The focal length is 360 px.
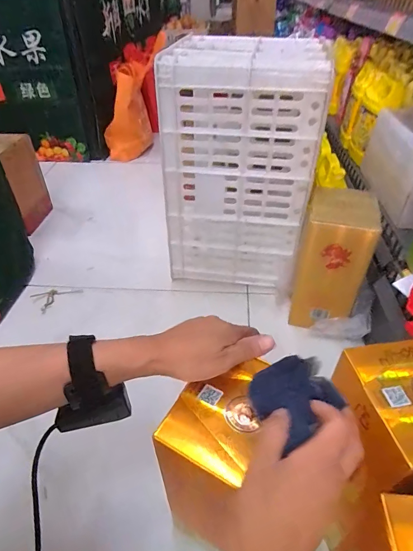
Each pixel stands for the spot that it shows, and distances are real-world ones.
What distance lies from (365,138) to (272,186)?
1.623ft

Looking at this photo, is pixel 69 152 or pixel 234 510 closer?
pixel 234 510

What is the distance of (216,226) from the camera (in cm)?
84.4

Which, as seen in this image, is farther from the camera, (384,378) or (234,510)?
(384,378)

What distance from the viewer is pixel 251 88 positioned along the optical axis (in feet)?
2.08

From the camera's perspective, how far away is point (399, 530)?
269mm

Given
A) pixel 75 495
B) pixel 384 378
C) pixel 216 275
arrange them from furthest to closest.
pixel 216 275 > pixel 75 495 > pixel 384 378

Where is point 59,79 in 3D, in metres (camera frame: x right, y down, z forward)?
(-0.608, -0.807, 1.478)

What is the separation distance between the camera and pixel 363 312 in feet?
2.54

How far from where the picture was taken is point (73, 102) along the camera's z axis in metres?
1.55

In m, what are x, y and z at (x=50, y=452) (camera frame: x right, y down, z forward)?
(-0.267, 0.304, 0.597)

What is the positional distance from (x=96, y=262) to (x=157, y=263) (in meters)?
0.19

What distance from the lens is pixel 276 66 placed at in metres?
0.63

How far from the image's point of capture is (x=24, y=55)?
140.9 cm

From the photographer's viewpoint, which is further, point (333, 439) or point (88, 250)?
point (88, 250)

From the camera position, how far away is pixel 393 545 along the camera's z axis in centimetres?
26.4

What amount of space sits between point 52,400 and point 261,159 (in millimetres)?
590

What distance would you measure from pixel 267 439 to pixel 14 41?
5.600ft

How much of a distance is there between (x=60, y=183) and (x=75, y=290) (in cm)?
80.4

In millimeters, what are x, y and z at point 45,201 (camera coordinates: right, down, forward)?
(-526, -242, 1163)

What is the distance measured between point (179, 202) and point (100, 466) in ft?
1.79

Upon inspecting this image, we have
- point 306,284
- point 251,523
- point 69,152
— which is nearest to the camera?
point 251,523

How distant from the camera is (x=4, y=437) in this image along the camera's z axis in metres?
0.60
